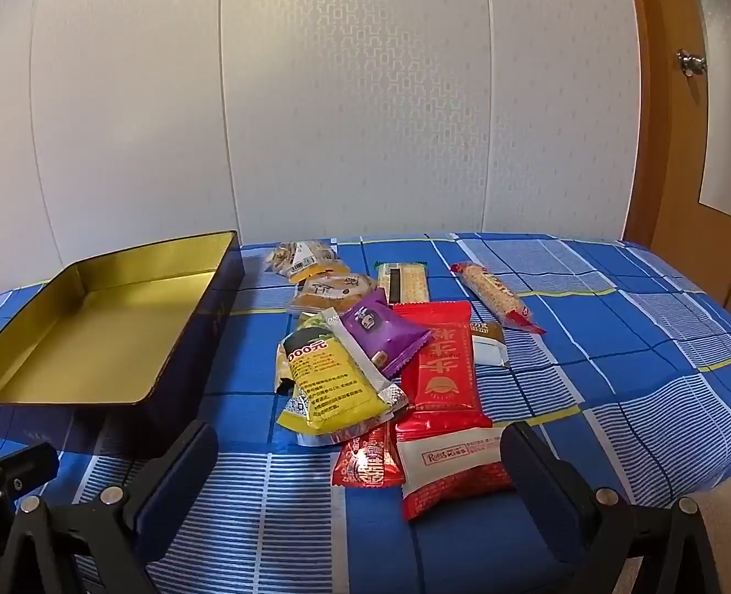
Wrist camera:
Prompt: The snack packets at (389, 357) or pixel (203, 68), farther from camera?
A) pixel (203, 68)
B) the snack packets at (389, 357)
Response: A) pixel (203, 68)

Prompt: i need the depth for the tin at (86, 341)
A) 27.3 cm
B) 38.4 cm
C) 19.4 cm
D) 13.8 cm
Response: A) 27.3 cm

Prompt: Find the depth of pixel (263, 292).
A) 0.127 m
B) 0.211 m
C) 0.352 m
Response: C) 0.352 m

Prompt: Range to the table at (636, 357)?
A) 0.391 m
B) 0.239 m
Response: B) 0.239 m

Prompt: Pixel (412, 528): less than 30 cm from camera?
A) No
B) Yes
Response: B) Yes

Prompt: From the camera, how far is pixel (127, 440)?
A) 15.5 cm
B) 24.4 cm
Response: A) 15.5 cm

